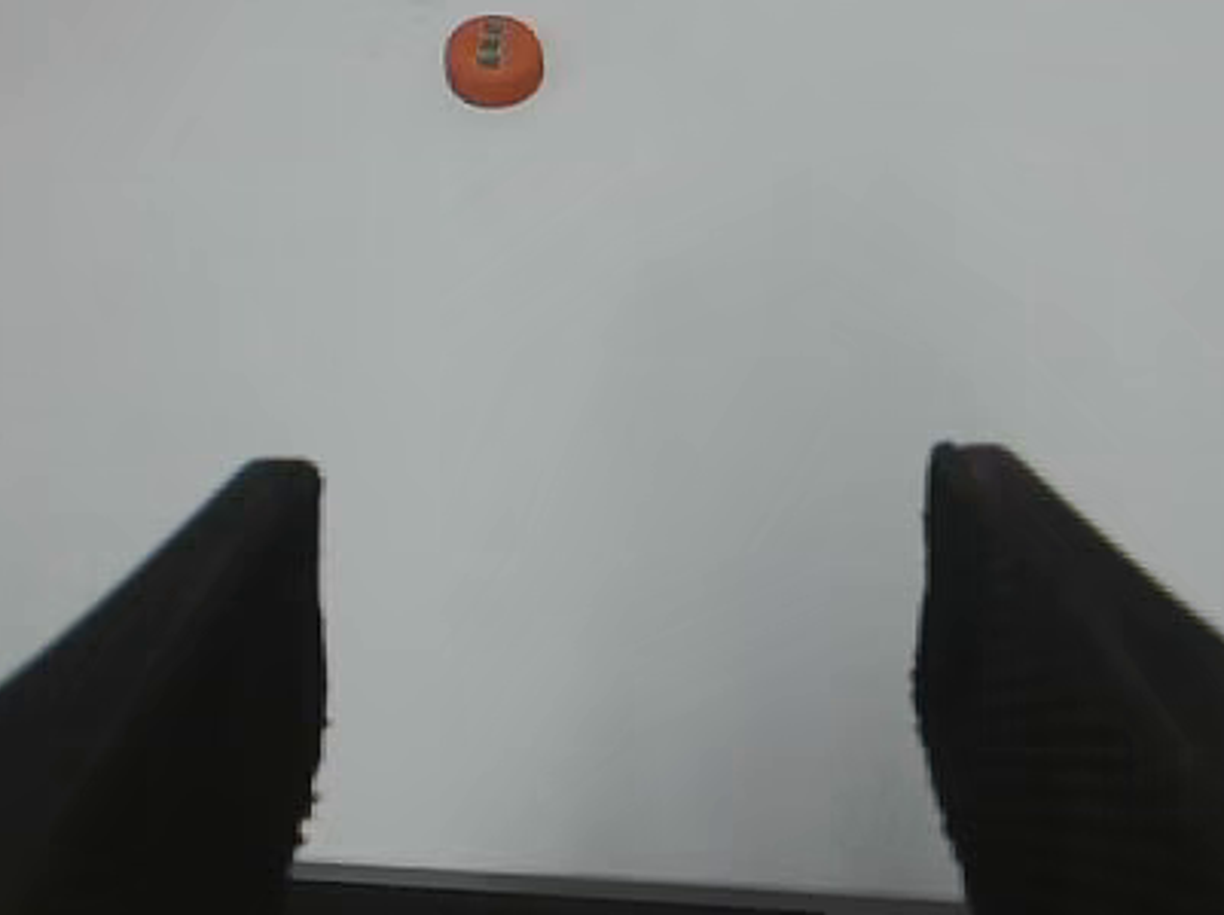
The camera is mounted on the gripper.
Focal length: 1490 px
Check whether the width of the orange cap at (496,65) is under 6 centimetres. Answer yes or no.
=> yes
